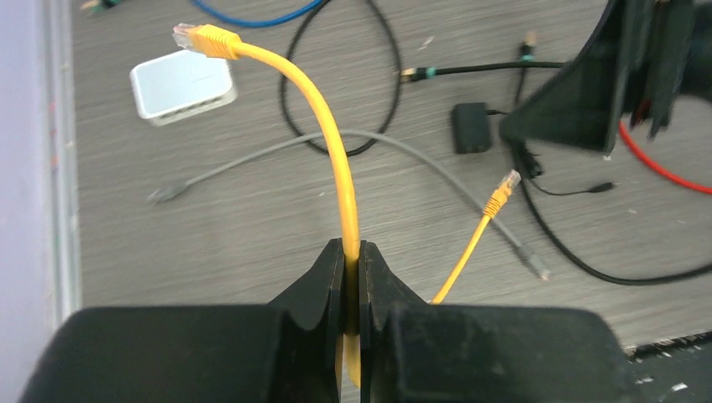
Query: Do you think point (409, 152) or point (558, 139) is closer to the camera?
a) point (409, 152)
b) point (558, 139)
Result: b
Query: How far back from the lens is point (385, 91)?
a) 42 cm
b) 20 cm
Result: a
Query: Estimate the camera's range to point (358, 80).
a) 76 cm
b) 23 cm
c) 42 cm
d) 136 cm
Result: c
Query: which of point (229, 273) and point (641, 104) does the camera see from farther away
a) point (641, 104)
b) point (229, 273)
Result: b
Query: How far is point (426, 289) from where the picture was taken?
a) 12 cm
b) 37 cm
c) 64 cm
d) 21 cm
Result: b
Query: I'd like to know the distance between point (385, 91) and point (229, 273).
a) 26 cm
b) 16 cm
Result: a
